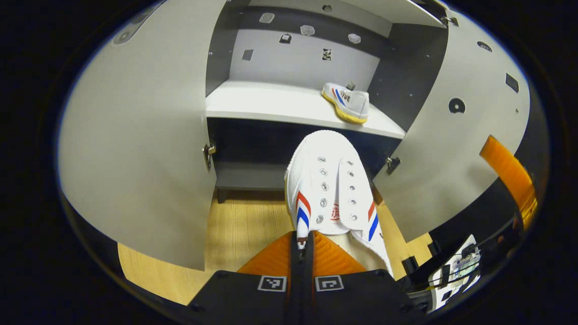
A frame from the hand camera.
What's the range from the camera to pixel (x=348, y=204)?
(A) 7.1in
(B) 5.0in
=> (B)
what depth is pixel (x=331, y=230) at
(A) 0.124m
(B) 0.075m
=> (A)
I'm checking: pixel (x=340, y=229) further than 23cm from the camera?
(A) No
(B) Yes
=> (A)
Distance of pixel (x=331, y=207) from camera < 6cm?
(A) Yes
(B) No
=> (B)
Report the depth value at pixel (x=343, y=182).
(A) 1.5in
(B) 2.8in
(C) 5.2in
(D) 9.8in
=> (C)
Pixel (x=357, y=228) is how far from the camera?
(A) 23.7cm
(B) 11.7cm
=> (B)
